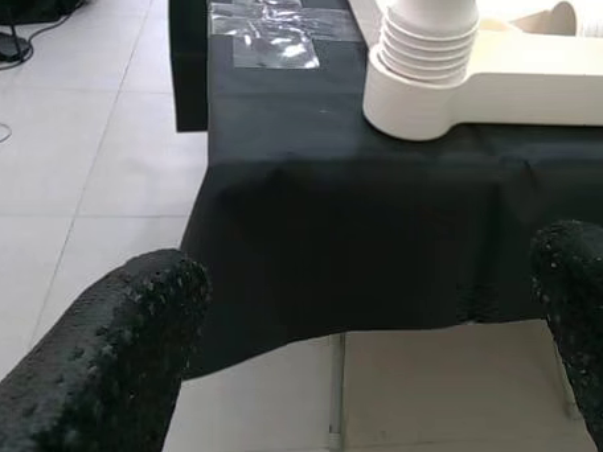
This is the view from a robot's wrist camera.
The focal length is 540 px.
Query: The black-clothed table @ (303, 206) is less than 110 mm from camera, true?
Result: No.
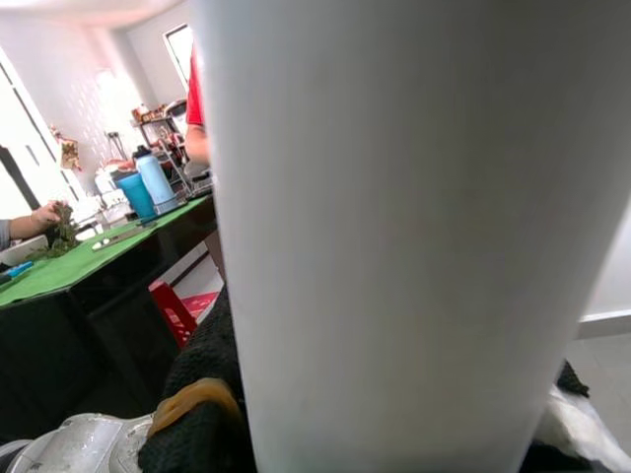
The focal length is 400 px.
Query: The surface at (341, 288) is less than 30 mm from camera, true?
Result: No.
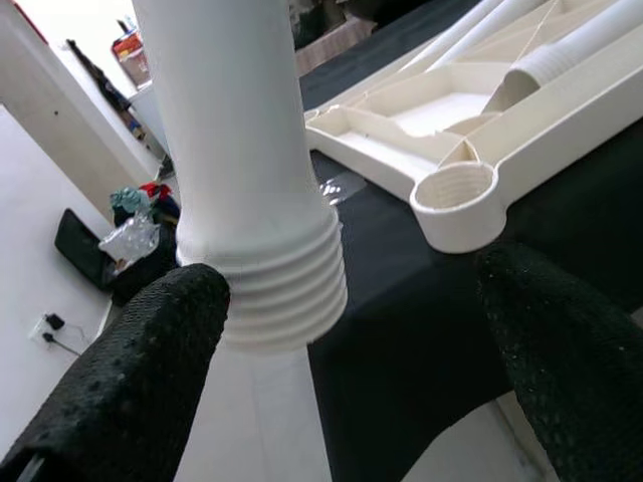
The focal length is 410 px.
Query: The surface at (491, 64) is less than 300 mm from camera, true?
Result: No.
